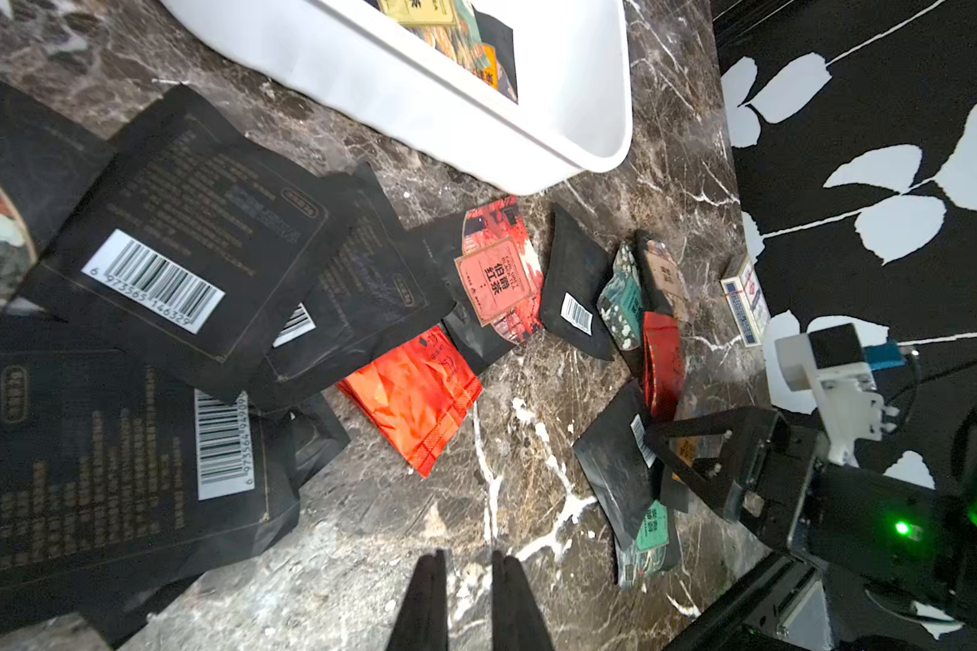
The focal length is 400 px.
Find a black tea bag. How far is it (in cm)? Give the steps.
Location: (190, 251)
Edges: (125, 350), (257, 145)
Size in the image = sqrt((257 - 125)^2 + (350 - 145)^2) = 244 px
Actual size ≈ 8.5 cm
Distance = focal length * actual size / size in the image = 400 * 8.5 / 244 = 13.9 cm
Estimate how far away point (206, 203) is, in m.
0.14
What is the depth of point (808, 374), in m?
0.26
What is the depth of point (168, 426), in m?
0.13
